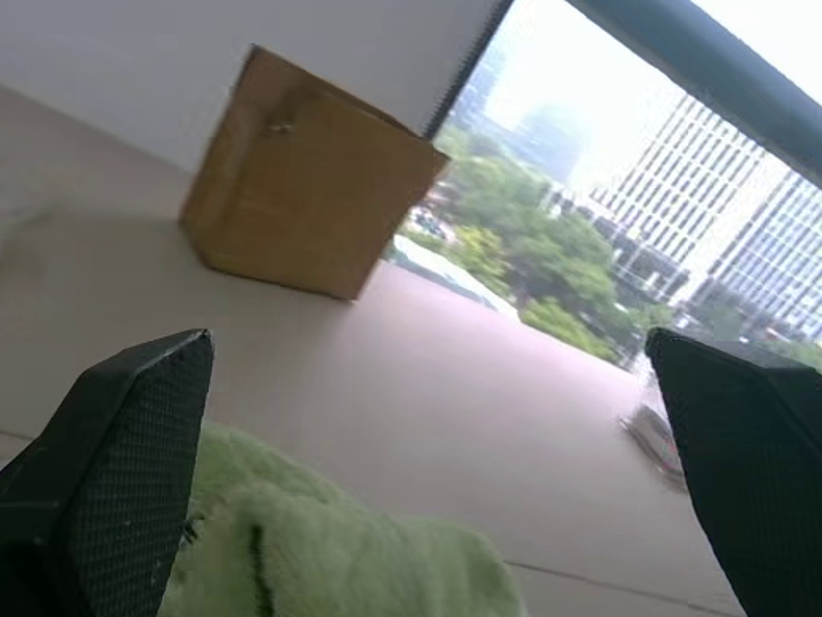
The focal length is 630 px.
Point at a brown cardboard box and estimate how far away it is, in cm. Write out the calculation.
Position in the image: (309, 179)
Opposite edges: (211, 143), (389, 238)
Apparent span = √((389 - 211)² + (238 - 143)²) = 202 px
Physical span ≈ 14.6 cm
Distance = focal length × physical span / apparent span = 630 × 14.6 / 202 = 45.5 cm
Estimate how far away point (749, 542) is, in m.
0.07
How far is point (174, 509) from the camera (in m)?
0.08
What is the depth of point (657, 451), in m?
0.60
